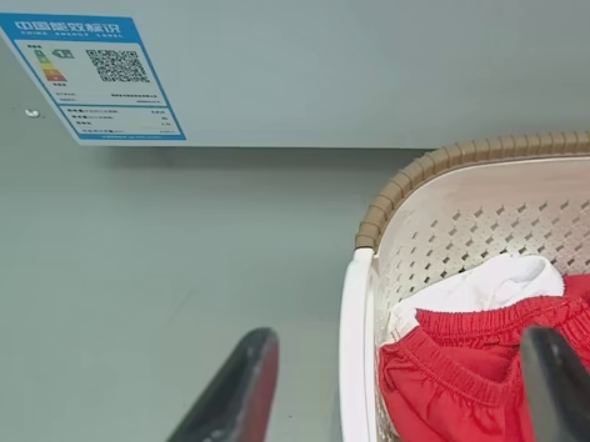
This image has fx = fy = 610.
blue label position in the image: (90, 75)
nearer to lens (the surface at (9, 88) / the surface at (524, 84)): the surface at (524, 84)
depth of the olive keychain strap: not found
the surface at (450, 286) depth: 369 mm
